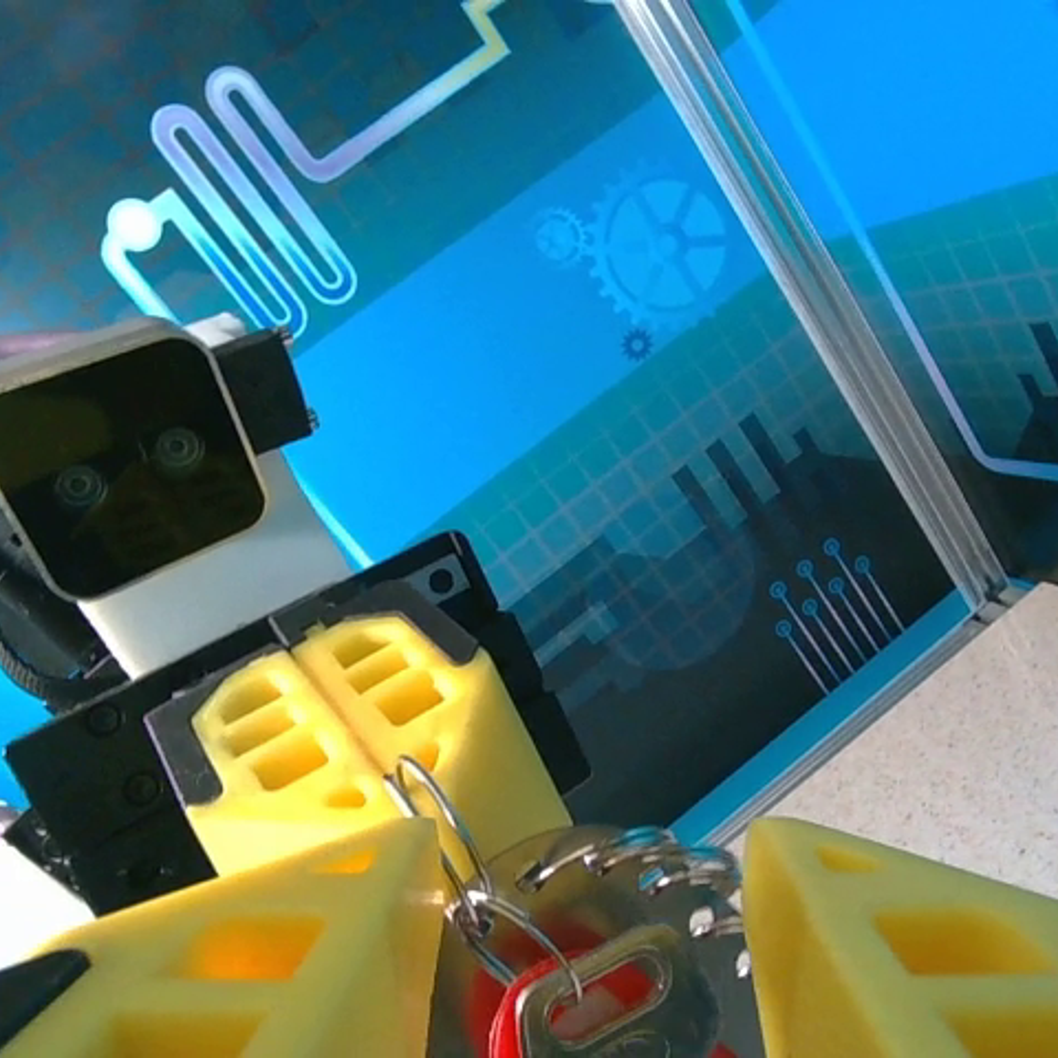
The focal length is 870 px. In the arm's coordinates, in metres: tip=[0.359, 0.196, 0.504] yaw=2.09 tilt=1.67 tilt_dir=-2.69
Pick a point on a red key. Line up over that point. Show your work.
Red key: at (532, 1003)
Where the gripper would land: (723, 1023)
Gap right in the image ≈ -0.017 m
Gap up in the image ≈ 0.000 m
Image right, in the arm's axes = (cos(yaw), sin(yaw)) = (cos(2.09), sin(2.09)) = (-0.496, 0.868)
Image up, in the arm's axes = (-sin(yaw), cos(yaw)) = (-0.868, -0.496)
Move = gap right × image right + gap up × image up = -0.017 × (-0.496, 0.868) + 0.000 × (-0.868, -0.496) = (0.008, -0.015) m
Target = tip + move = (0.359, 0.196) + (0.008, -0.015) = (0.367, 0.181) m
Distance to move = √(0.008² + (-0.015)²) = 0.017 m
Lined up before moving (within 0.02 m)? 0.017 < 0.02, so yes
